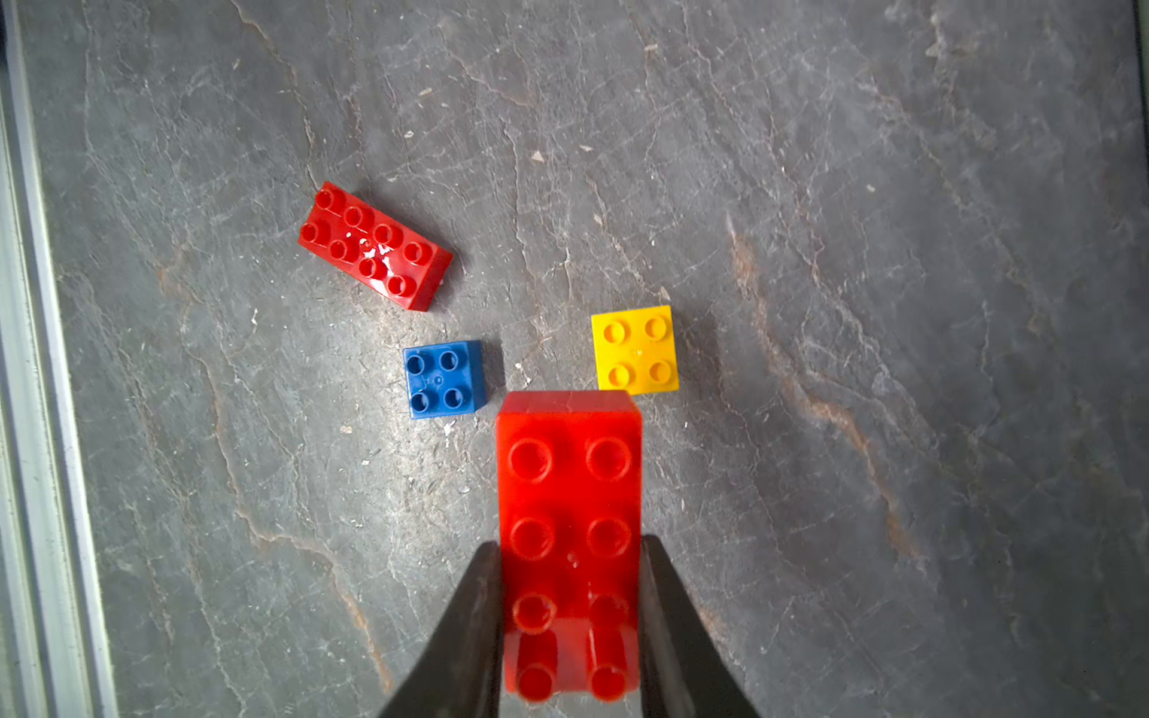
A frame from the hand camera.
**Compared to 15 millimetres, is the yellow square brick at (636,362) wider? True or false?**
True.

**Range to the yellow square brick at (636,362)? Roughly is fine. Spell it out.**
One hundred sixty-four millimetres.

